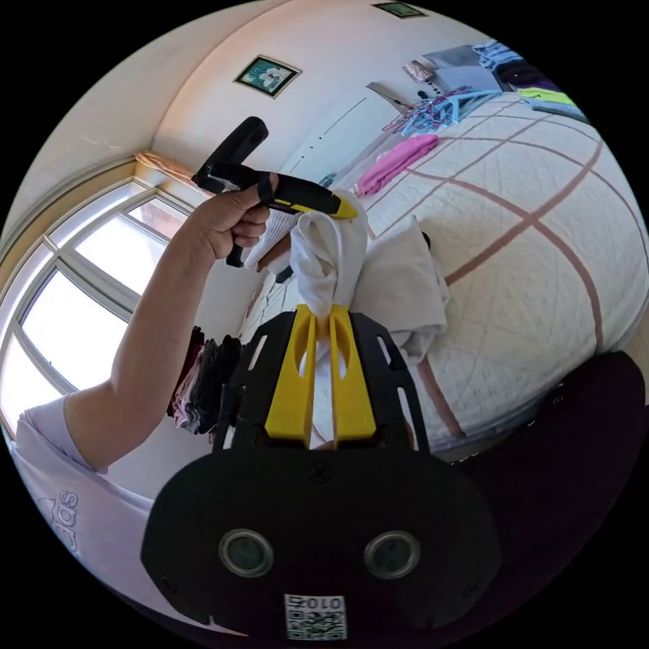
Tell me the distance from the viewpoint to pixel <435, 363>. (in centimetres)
15.3 centimetres

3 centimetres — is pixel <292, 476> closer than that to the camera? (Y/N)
N

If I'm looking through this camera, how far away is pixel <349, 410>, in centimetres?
6.6 centimetres

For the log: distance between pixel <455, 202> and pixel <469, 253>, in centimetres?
11.4 centimetres

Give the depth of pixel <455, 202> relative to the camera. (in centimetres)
19.4 centimetres

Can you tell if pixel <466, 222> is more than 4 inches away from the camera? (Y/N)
Y

